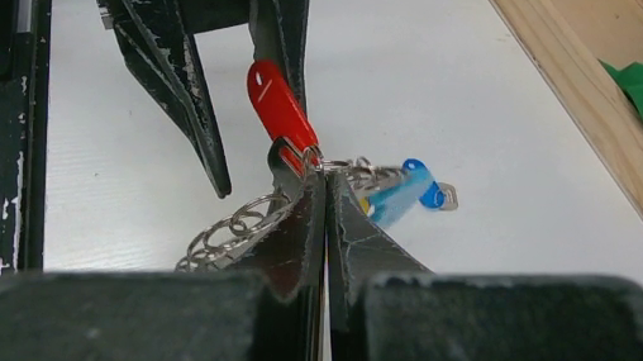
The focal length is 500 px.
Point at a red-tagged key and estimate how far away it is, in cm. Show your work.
Position in the image: (274, 100)
Edge pixels: (253, 65), (302, 152)
Span in the image = √((302 − 253)² + (152 − 65)²) = 100 px
Physical span ≈ 3.8 cm
Distance = focal length × physical span / span in the image = 500 × 3.8 / 100 = 19.0 cm
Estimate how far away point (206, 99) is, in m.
0.174
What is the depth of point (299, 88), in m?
0.188
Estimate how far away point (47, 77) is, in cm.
39.4
